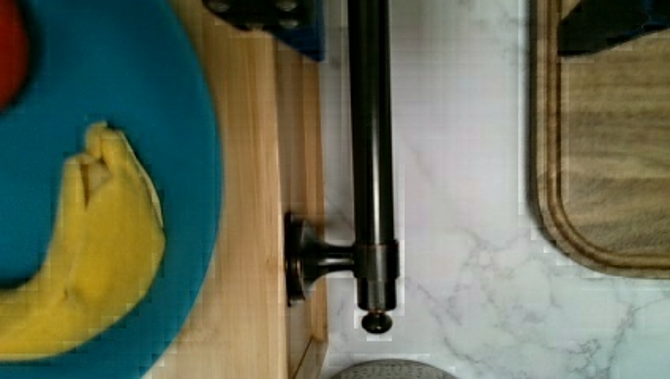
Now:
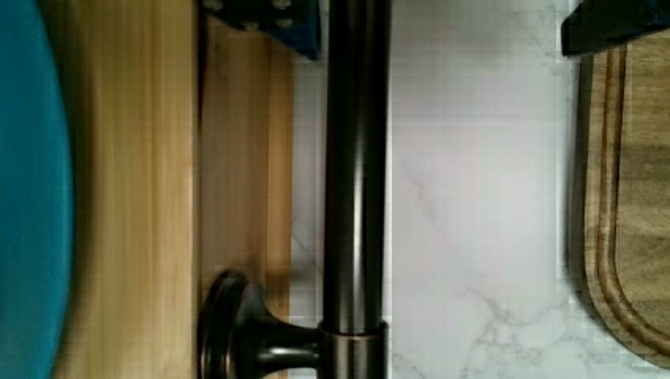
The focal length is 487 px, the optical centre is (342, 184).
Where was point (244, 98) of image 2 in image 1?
[291, 96]
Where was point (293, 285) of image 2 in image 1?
[326, 230]
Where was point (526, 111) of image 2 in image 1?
[493, 92]
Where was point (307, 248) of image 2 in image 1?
[334, 204]
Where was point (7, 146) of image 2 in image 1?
[175, 133]
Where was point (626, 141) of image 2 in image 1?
[564, 111]
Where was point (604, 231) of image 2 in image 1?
[552, 176]
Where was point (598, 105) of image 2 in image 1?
[542, 85]
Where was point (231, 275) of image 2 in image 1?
[293, 214]
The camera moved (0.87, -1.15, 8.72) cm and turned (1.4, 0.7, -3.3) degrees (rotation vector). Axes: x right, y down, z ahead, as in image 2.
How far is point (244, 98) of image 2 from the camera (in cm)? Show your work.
Same point in image 1: (291, 96)
Lens distortion: small
Without the rotation = (291, 96) rotated by (-1.4, -0.7, 3.3) degrees = (290, 105)
Disparity in x = 290 - 244 = 46 px
Pixels from centre = 290 - 342 = -52 px
Depth = (focal length * move right - pixels from centre * move ahead) / disparity = (487 * 0.87 - (-52) * 8.72) / 46 = (423.69 - (-453.44)) / 46 = 877.13 / 46 = 19.1 cm
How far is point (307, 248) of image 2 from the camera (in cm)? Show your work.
Same point in image 1: (334, 204)
Lens distortion: small
Without the rotation = (334, 204) rotated by (-1.4, -0.7, 3.3) degrees = (327, 215)
Disparity in y = 215 - 248 = -33 px
Pixels from centre = 215 - 184 = 31 px
Depth = (focal length * move down - pixels from centre * move ahead) / disparity = (487 * (-1.15) - 31 * 8.72) / (-33) = (-560.05 - 270.32) / (-33) = -830.37 / (-33) = 25.2 cm
